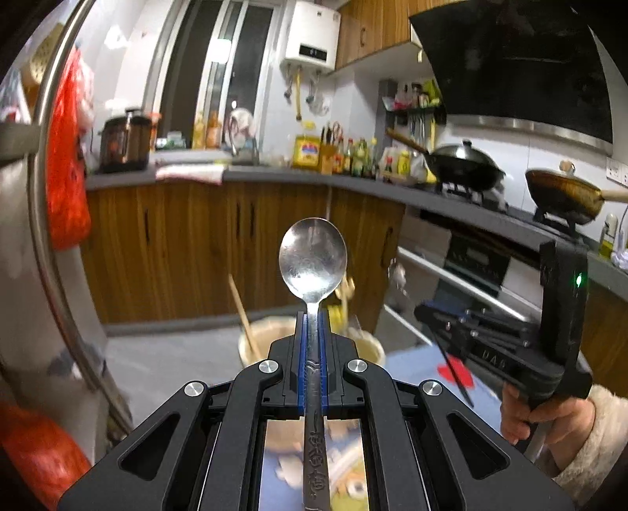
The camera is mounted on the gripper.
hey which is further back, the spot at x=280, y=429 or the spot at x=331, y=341 The spot at x=280, y=429
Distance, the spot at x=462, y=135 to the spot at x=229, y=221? 121.9 centimetres
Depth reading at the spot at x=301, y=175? 101.0 centimetres
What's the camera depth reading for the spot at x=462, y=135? 95.4 centimetres
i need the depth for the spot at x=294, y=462 21.4 centimetres
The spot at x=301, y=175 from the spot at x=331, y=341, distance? 99.8 centimetres
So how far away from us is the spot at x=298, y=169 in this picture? 140.6 centimetres
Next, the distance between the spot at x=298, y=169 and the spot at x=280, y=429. 140.8 centimetres
